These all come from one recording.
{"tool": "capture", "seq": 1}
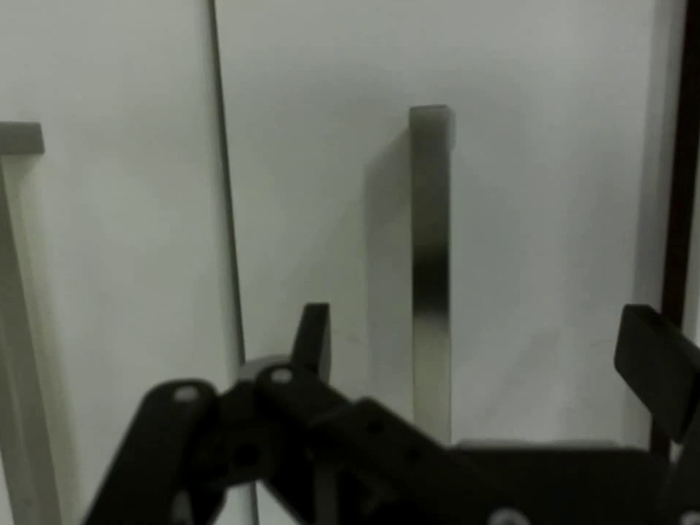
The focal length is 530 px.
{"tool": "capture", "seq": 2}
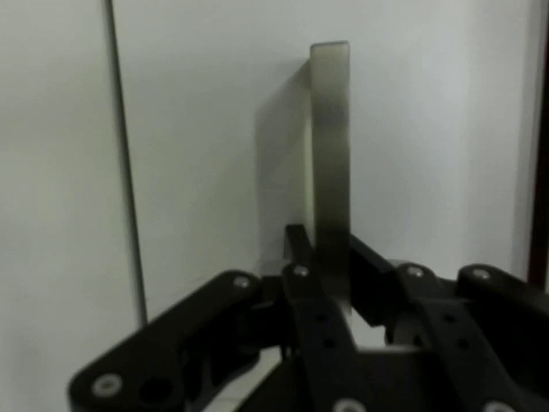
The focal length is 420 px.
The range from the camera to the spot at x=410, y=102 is 17.0 centimetres.
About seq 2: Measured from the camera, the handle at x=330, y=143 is 13.8 centimetres away.
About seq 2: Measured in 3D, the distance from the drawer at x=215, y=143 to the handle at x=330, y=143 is 5.7 centimetres.
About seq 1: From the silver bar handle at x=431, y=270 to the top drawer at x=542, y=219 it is 4.9 centimetres.
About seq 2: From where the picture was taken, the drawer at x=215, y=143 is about 17.6 centimetres away.
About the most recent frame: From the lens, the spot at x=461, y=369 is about 8.2 centimetres away.
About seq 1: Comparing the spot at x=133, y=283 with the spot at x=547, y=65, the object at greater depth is the spot at x=133, y=283.
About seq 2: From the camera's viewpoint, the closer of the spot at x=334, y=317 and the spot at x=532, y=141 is the spot at x=334, y=317.
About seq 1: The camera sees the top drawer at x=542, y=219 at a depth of 19.1 centimetres.
